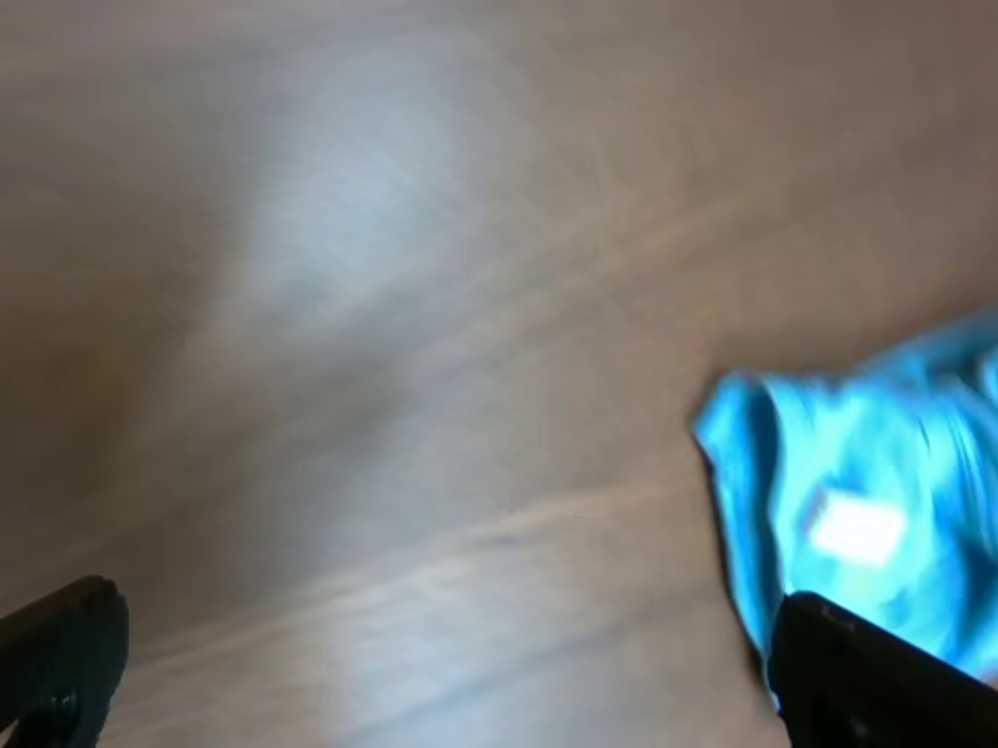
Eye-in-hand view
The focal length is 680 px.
sideways move needed to align with the pale-blue cloth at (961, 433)?
It comes to 9.9 inches right.
What is the projected distance from the fingertips to the pale-blue cloth along the approach direction?
8.5 inches from the fingertips.
